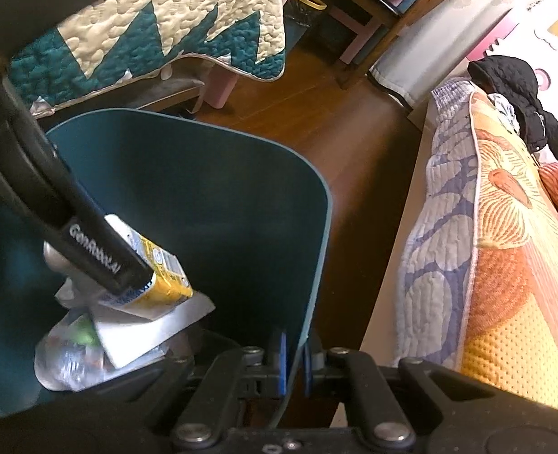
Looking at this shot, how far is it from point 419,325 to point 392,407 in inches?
9.05

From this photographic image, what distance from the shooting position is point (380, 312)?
0.372m

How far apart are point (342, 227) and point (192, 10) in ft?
1.809

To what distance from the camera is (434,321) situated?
0.245 m

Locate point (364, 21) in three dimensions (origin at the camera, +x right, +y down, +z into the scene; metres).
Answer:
(0.415, -1.059, 1.448)

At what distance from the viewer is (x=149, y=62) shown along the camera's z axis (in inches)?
15.92

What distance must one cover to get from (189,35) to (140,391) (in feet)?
1.640

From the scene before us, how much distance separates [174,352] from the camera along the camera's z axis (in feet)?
0.838

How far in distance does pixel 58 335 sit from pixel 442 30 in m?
1.808

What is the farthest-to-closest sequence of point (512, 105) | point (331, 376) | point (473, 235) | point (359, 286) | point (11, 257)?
point (512, 105), point (359, 286), point (473, 235), point (11, 257), point (331, 376)

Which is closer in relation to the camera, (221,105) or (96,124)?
(96,124)

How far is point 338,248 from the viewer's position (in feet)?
2.339

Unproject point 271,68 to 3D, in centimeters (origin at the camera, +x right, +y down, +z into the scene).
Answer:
(-1.9, -33.5, 65.8)

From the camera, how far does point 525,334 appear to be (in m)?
0.175

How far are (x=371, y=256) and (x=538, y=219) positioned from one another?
1.458 feet

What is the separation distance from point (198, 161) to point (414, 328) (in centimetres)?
22.4

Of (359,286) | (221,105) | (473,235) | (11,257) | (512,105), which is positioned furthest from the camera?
(512,105)

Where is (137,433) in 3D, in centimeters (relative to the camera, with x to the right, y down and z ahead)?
(-2.7, 3.7, 5.0)

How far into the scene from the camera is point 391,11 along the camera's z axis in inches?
42.03

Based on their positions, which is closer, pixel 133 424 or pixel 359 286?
pixel 133 424

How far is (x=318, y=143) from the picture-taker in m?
0.932

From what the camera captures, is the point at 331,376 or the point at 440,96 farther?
the point at 440,96

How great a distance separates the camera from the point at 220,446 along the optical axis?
0.161ft
